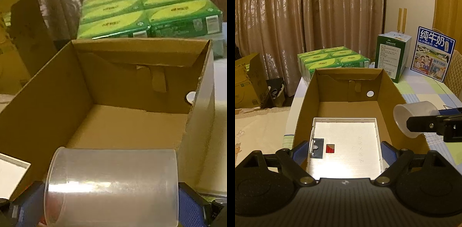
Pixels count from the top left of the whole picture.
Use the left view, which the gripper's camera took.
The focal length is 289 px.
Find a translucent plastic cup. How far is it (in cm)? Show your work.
Location: (111, 191)
Edge pixels: (45, 188), (178, 189)
Size in pixels = sqrt((178 - 45)^2 + (189 - 188)^2) = 133 px
Real size: about 6.3 cm
Distance from the camera = focal length * real size / size in pixels = 289 * 6.3 / 133 = 13.7 cm
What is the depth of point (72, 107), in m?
0.447
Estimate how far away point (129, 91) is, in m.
0.444
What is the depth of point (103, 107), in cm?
49.1
